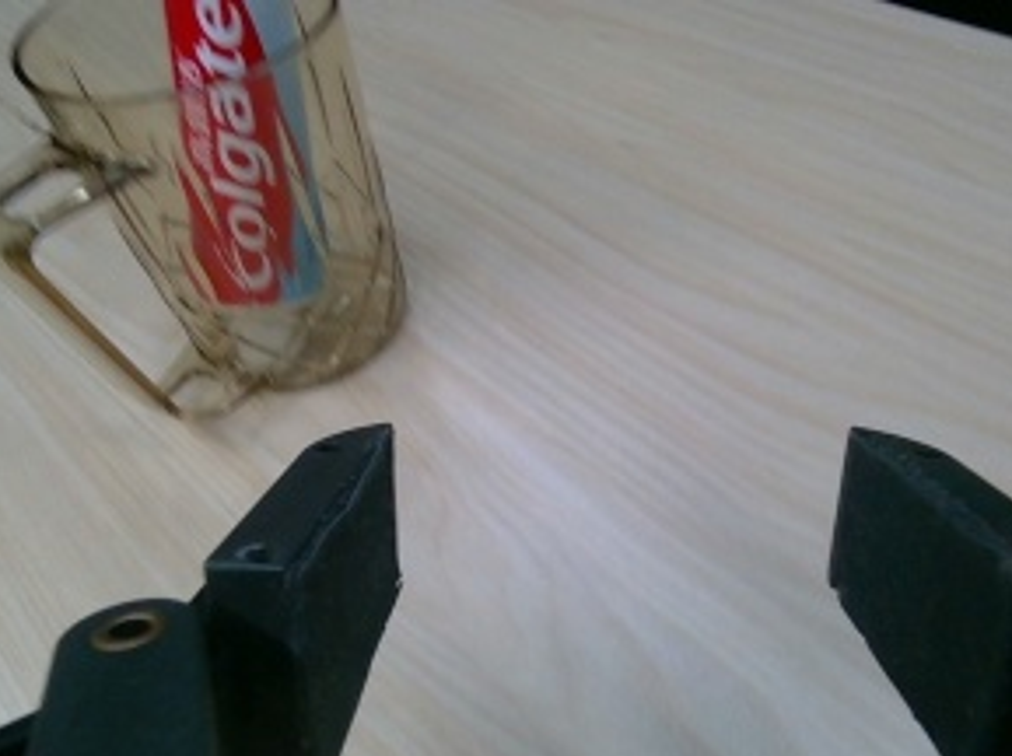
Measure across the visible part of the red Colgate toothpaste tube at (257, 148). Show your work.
Real span ≈ 2.7 cm
Edges: (192, 156), (306, 143)
Span in the image = √((306 - 192)² + (156 - 143)²) = 115 px
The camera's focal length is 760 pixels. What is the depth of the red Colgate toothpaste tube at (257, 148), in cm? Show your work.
Depth = focal length · real span / span in the image = 760 · 2.7 / 115 = 17.8 cm
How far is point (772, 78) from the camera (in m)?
0.34
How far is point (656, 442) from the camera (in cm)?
22.2
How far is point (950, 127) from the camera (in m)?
0.31
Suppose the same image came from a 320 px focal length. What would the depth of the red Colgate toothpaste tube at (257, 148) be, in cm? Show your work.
Depth = focal length · real span / span in the image = 320 · 2.7 / 115 = 7.5 cm
